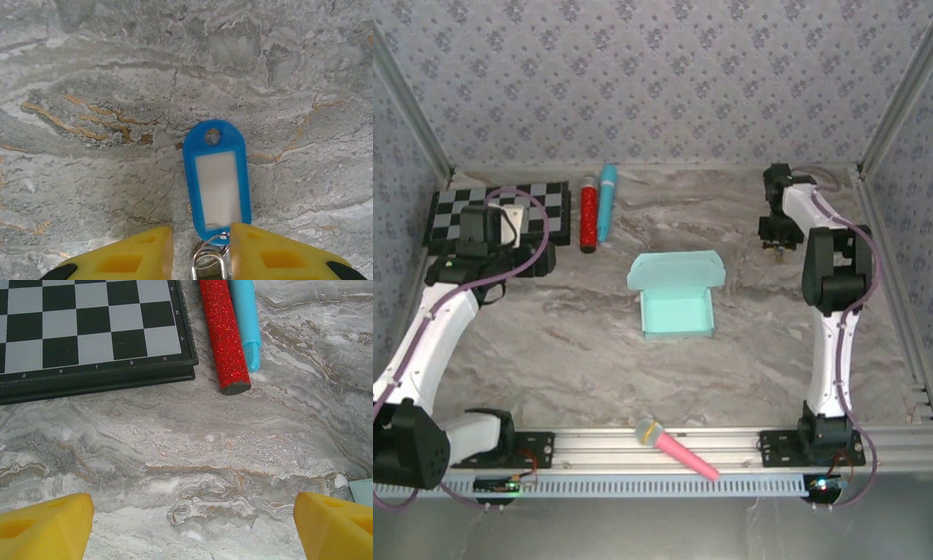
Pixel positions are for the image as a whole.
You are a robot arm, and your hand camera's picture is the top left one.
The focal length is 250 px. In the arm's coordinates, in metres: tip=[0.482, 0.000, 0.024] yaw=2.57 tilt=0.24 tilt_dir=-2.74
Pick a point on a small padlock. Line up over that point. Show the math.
Small padlock: pixel (208, 279)
Spot straight below the gripper: (200, 230)
Offset right in the image ≈ 0.002 m
Offset up in the image ≈ -0.026 m
Image right, in the arm's axes = (cos(yaw), sin(yaw)) = (cos(2.57), sin(2.57)) = (-0.841, 0.541)
Image up, in the arm's axes = (-sin(yaw), cos(yaw)) = (-0.541, -0.841)
Move = offset right · image right + offset up · image up = 0.002 · (-0.841, 0.541) + (-0.026) · (-0.541, -0.841) = (0.012, 0.023) m
New position = tip + move = (0.482, 0.000) + (0.012, 0.023) = (0.494, 0.023) m
Length of the move = √(0.012² + 0.023²) = 0.026 m
Lined up before the move (within 0.02 m)? 0.026 ≥ 0.02, so no
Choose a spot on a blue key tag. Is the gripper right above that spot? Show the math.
Blue key tag: pixel (217, 182)
Spot straight below the gripper: (200, 230)
Offset right in the image ≈ 0.007 m
Offset up in the image ≈ 0.019 m
Image right, in the arm's axes = (cos(yaw), sin(yaw)) = (cos(2.57), sin(2.57)) = (-0.841, 0.541)
Image up, in the arm's axes = (-sin(yaw), cos(yaw)) = (-0.541, -0.841)
Move = offset right · image right + offset up · image up = 0.007 · (-0.841, 0.541) + 0.019 · (-0.541, -0.841) = (-0.016, -0.012) m
New position = tip + move = (0.482, 0.000) + (-0.016, -0.012) = (0.466, -0.012) m
Length of the move = √((-0.016)² + (-0.012)²) = 0.02000 m
Lined up (within 0.02 m)? 0.02000 ≥ 0.02, so no
